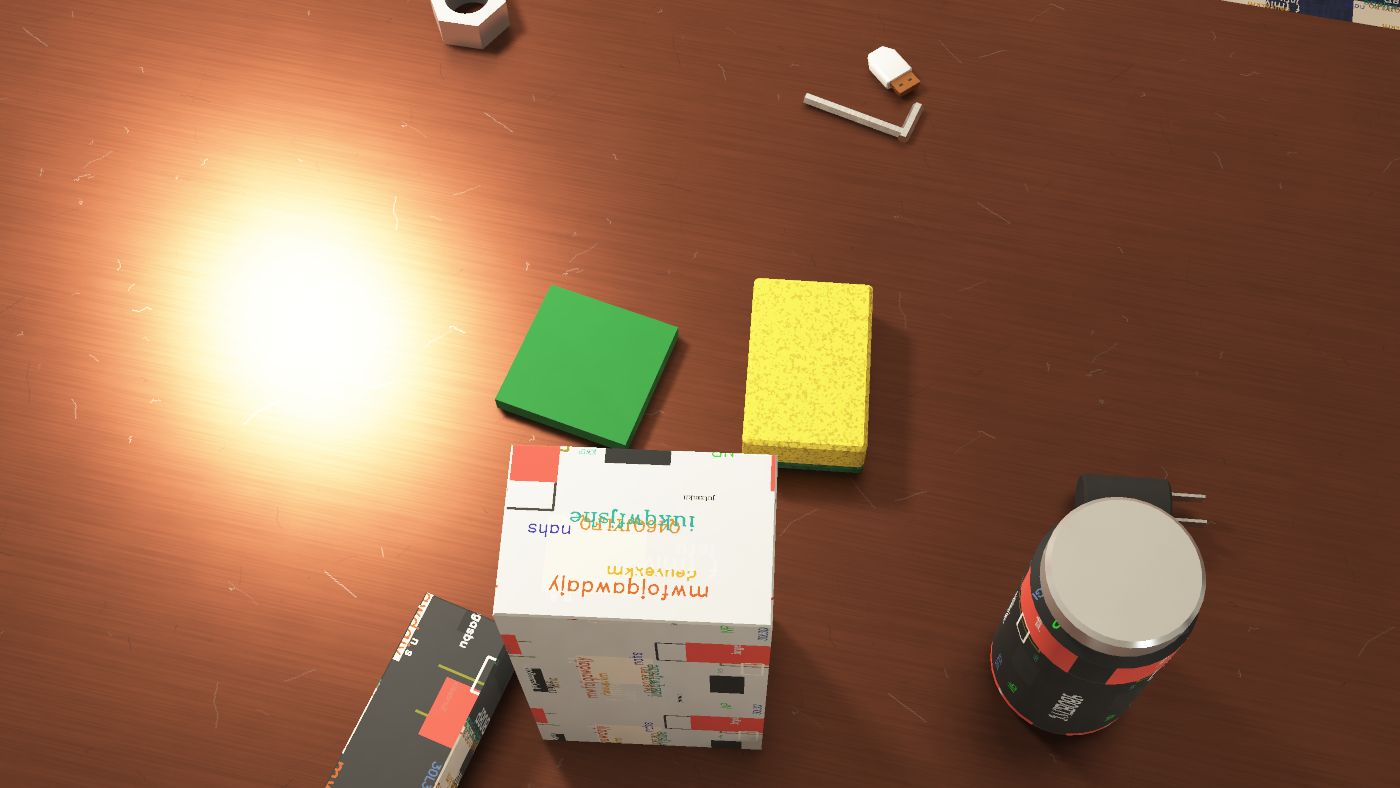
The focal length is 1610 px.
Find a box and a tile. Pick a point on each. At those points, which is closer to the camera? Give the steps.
Box: pixel (640, 592), depth: about 56.9 cm
Tile: pixel (587, 368), depth: about 79.9 cm
Comparison: 56.9 < 79.9
Closer: box
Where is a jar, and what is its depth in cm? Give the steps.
Location: (1097, 615)
Edge pixels: (1021, 579), (1172, 654)
Apparent size = sqrt((1172 - 1021)^2 + (654 - 579)^2) = 169 px
Real size: about 6.4 cm
Distance from the camera = focal length * real size / apparent size = 1610 * 6.4 / 169 = 61.0 cm
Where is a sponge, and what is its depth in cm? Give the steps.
Location: (809, 374)
Edge pixels: (803, 468), (815, 282)
Apparent size = sqrt((815 - 803)^2 + (468 - 282)^2) = 186 px
Real size: about 9.4 cm
Distance from the camera = focal length * real size / apparent size = 1610 * 9.4 / 186 = 81.4 cm
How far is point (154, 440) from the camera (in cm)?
79.5
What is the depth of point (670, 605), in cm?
56.7
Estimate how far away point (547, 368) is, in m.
0.799
